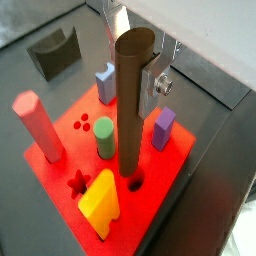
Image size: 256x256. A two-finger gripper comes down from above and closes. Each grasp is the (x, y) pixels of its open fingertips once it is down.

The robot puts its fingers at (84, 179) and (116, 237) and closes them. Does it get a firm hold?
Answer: Yes

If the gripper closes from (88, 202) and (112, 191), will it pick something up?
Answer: No

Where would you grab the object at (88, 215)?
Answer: [[85, 187], [117, 222]]

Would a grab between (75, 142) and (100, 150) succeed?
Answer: No

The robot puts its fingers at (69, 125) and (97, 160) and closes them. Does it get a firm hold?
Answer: No

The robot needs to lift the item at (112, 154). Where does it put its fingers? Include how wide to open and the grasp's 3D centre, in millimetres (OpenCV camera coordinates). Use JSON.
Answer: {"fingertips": [[90, 146], [121, 136]], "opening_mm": 54, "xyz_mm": [-33, 16, 271]}

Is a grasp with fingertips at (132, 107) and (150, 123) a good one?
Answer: No

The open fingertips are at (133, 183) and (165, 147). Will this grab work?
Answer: No

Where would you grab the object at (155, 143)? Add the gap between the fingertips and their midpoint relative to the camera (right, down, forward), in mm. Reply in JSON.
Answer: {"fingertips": [[152, 124], [173, 142]], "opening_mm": 44, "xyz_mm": [65, 5, 275]}

